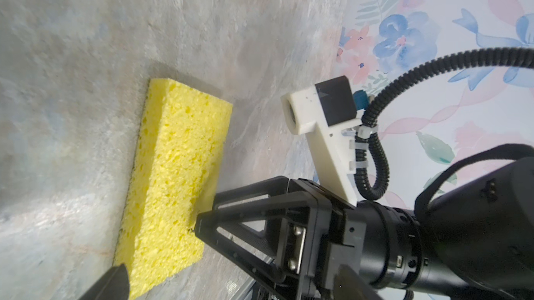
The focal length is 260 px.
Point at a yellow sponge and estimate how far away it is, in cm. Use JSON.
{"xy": [186, 117], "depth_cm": 16.1}
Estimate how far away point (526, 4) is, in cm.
54.3
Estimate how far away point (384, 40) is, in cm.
66.9
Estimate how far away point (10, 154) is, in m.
0.099
